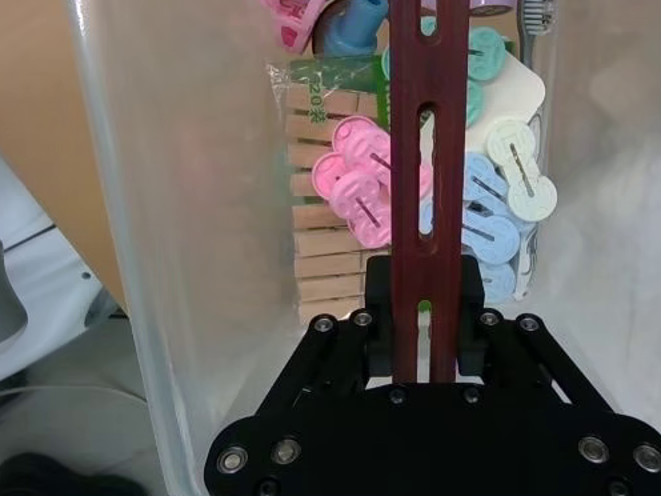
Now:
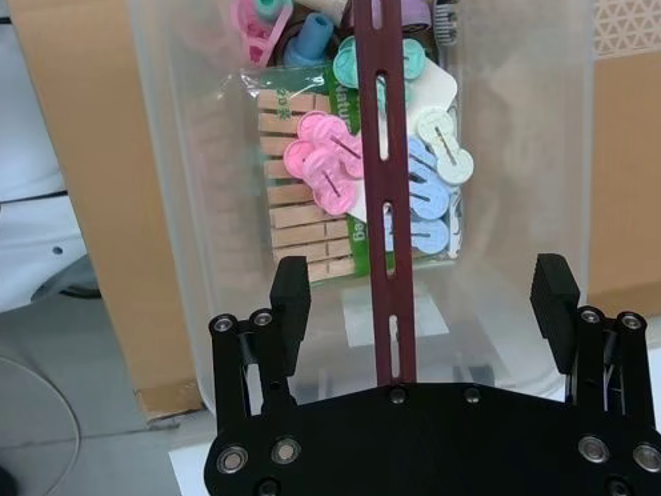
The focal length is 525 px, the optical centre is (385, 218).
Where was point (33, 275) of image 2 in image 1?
[78, 303]
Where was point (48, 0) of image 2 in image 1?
out of view
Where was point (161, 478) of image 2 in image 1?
hidden
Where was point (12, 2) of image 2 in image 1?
out of view
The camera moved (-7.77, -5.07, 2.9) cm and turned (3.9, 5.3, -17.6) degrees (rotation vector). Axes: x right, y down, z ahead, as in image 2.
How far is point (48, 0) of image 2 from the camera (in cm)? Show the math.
In image 1: out of view, so can't triangulate
Depth ≈ 33.9 cm
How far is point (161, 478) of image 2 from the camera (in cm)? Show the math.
In image 1: hidden, so can't triangulate
Depth ≈ 101.0 cm
